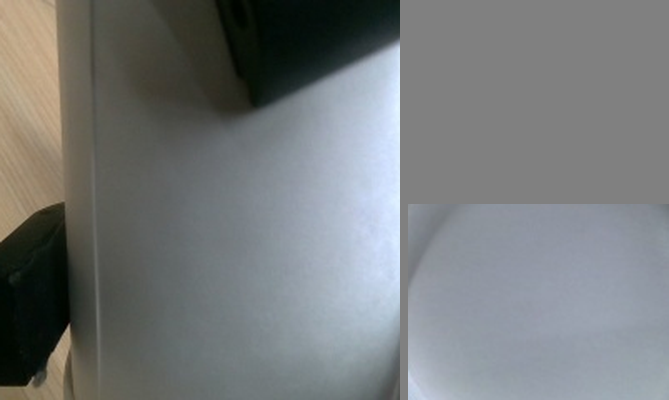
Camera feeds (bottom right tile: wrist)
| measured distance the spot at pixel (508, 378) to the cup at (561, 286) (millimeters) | 22 |
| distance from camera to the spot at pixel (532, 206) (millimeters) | 83 |
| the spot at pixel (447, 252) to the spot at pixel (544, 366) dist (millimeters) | 31 |
